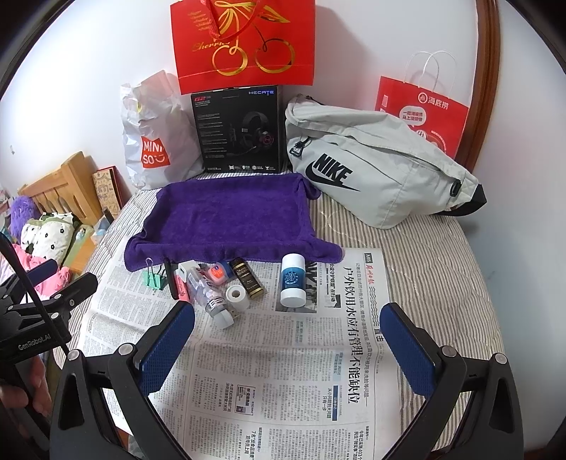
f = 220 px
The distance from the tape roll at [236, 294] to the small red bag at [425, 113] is 541 millimeters.
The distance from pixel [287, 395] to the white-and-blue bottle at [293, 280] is 158 millimeters.
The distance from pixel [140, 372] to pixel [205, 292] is 241 millimeters.
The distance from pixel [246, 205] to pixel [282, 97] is 280 millimeters.
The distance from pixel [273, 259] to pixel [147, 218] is 288 millimeters.
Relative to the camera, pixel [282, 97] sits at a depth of 440 millimeters.
